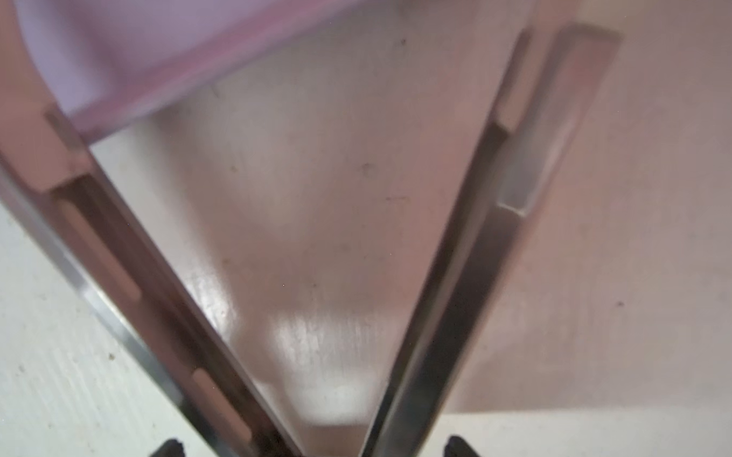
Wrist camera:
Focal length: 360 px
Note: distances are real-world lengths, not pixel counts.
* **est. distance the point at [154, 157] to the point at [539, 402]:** 12.4 cm.
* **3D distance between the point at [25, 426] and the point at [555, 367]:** 17.7 cm.
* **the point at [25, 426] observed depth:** 11.1 cm.
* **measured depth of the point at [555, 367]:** 10.7 cm.
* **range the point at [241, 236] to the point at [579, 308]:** 9.0 cm.
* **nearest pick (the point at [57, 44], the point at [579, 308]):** The point at [57, 44].
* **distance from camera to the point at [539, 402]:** 11.1 cm.
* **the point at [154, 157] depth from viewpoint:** 8.4 cm.
